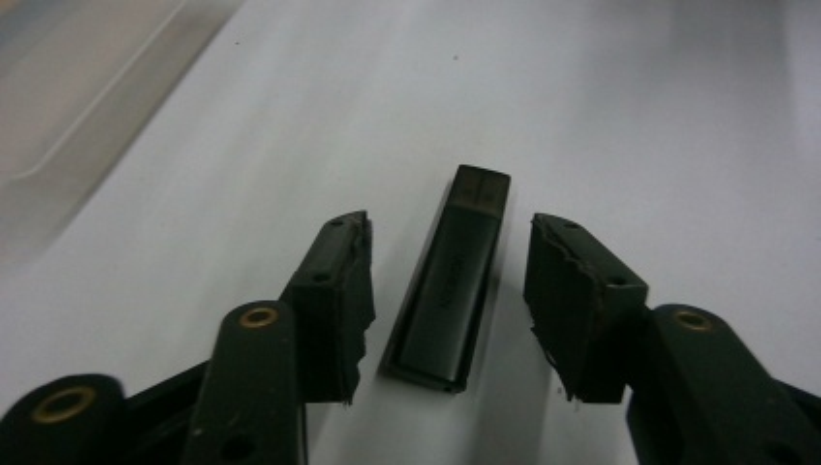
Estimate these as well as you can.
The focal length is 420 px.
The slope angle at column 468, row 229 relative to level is 3°.
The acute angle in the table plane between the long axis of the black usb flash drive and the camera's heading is 19°.
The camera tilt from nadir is 30°.
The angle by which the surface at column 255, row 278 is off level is 0°.
